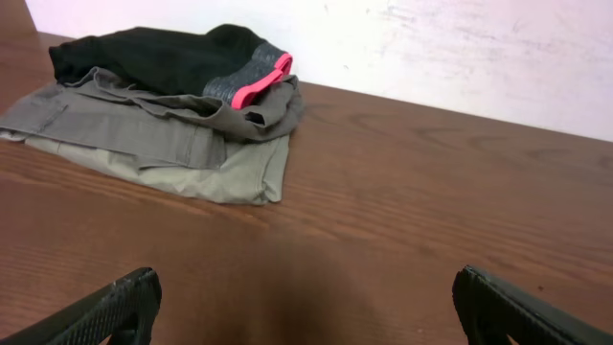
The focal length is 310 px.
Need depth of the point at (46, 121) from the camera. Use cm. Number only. 33.1
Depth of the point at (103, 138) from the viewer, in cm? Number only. 31.7
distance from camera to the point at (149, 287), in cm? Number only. 9.0
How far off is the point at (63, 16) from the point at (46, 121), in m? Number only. 0.361
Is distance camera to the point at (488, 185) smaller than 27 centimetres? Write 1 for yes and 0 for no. 0
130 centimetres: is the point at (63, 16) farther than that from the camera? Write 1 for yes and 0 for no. 0
